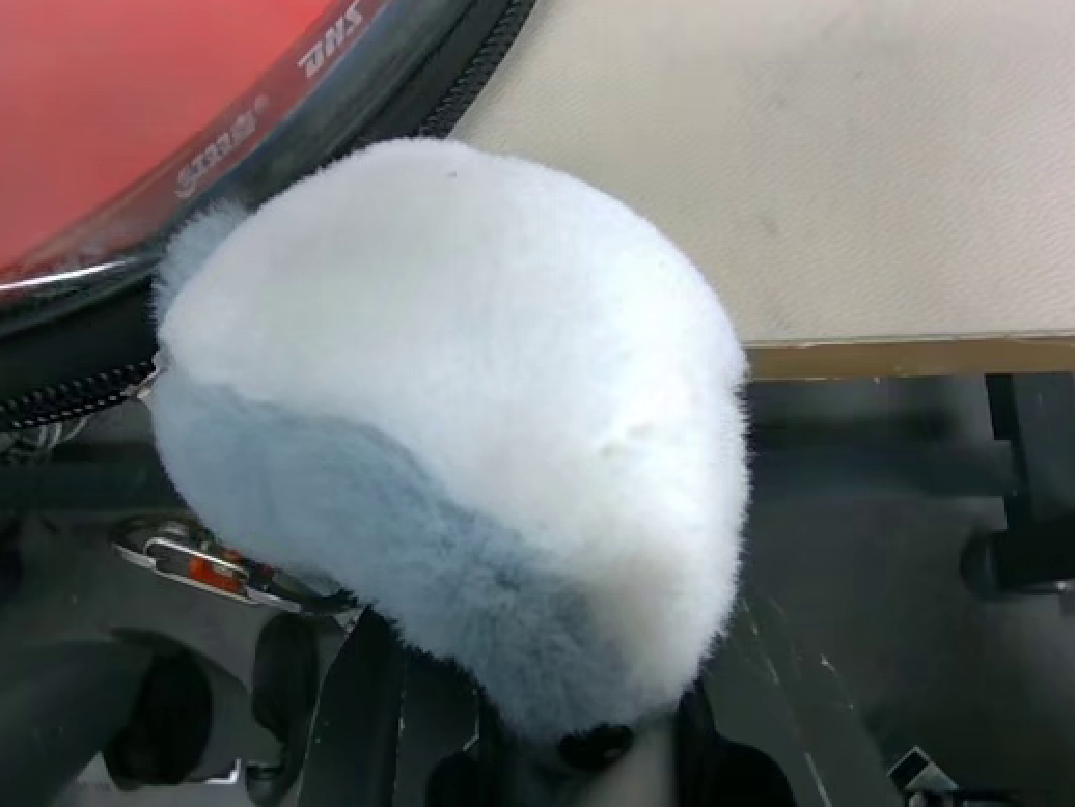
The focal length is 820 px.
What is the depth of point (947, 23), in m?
0.13
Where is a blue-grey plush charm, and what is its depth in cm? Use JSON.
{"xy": [447, 393], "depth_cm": 5.8}
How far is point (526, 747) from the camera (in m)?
0.07
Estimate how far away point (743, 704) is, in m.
0.07
